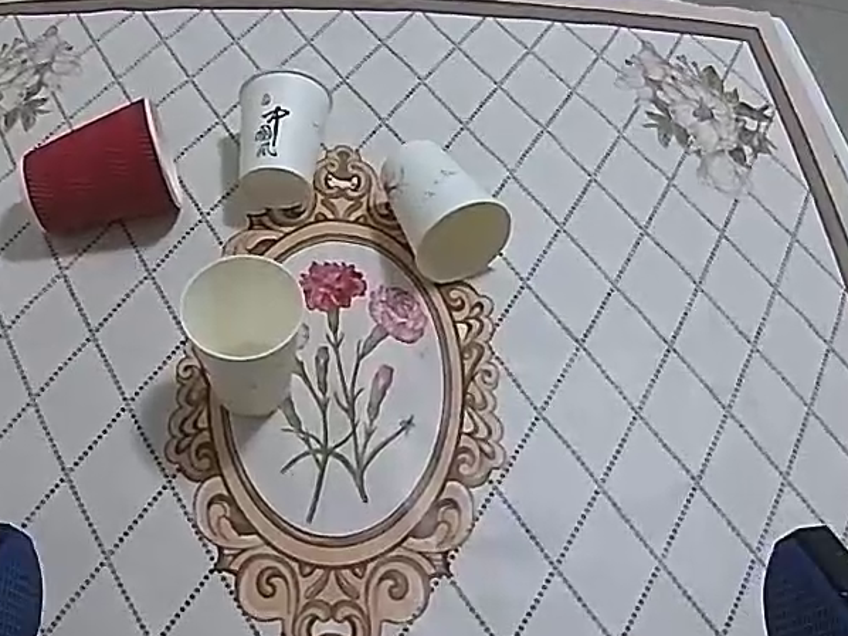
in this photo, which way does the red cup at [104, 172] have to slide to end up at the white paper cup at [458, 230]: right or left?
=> right
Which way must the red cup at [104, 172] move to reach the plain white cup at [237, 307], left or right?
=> right
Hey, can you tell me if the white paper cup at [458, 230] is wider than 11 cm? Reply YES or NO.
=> NO
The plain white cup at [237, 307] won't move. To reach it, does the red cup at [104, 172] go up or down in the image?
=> down
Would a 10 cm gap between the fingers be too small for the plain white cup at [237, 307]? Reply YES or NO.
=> NO
